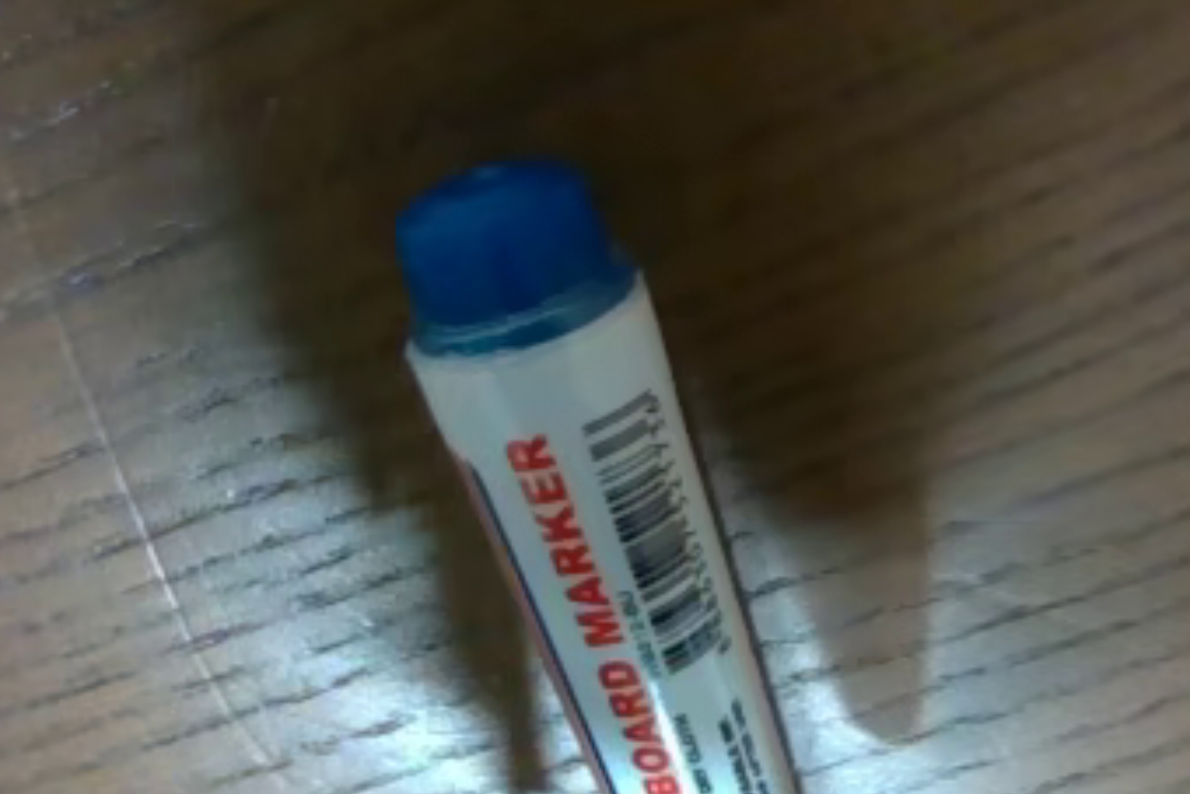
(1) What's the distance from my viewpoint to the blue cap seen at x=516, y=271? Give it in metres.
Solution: 0.065
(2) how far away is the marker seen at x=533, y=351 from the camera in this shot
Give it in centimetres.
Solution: 6.5
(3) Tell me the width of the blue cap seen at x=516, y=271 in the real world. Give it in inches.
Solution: 0.5
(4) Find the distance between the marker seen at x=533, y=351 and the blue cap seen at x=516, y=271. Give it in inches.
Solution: 0.2
